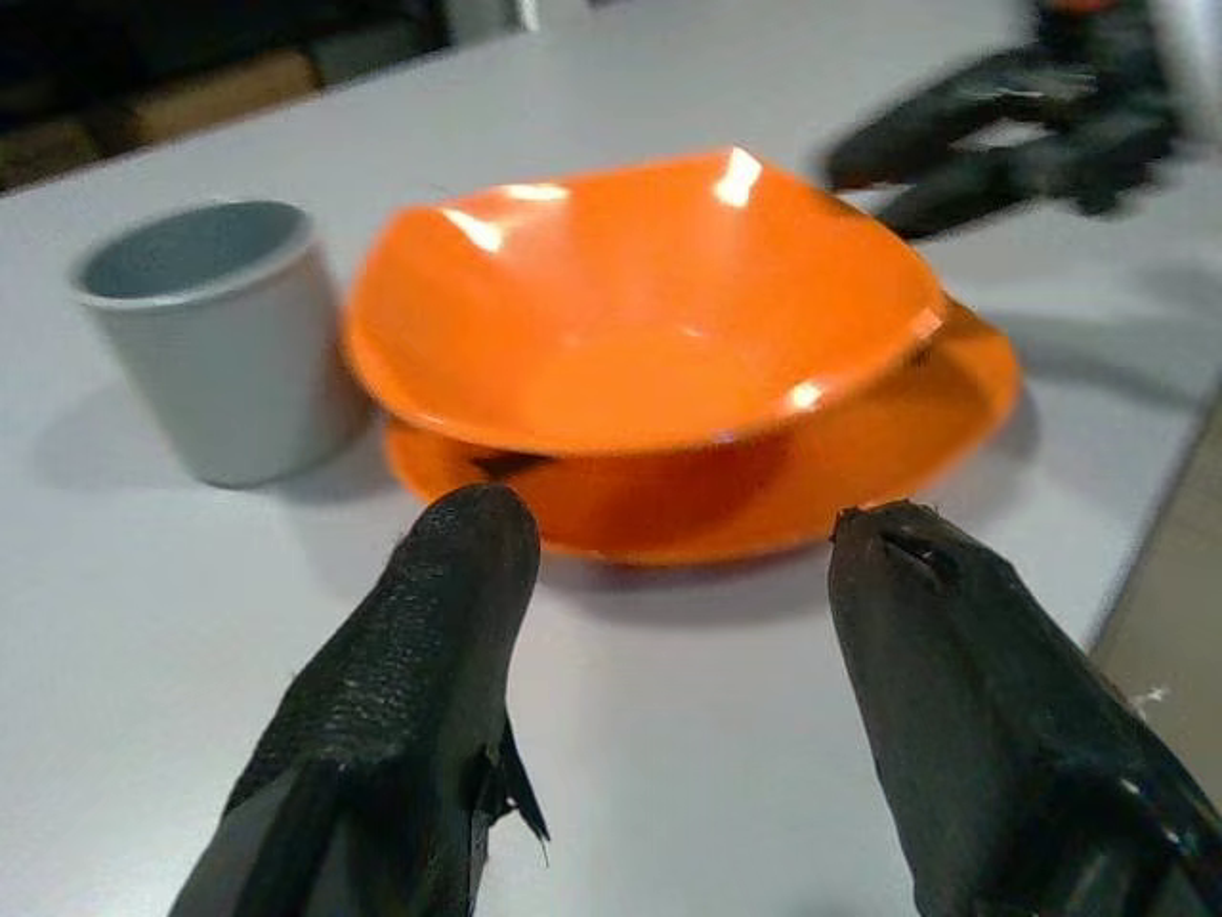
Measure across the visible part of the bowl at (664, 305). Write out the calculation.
Physical size ≈ 18.4 cm
Endpoints: (347, 356), (924, 264)
Size in pixels = √((924 - 347)² + (356 - 264)²) = 584 px
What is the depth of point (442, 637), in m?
0.065
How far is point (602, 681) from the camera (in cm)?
21.4
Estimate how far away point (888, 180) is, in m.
0.273
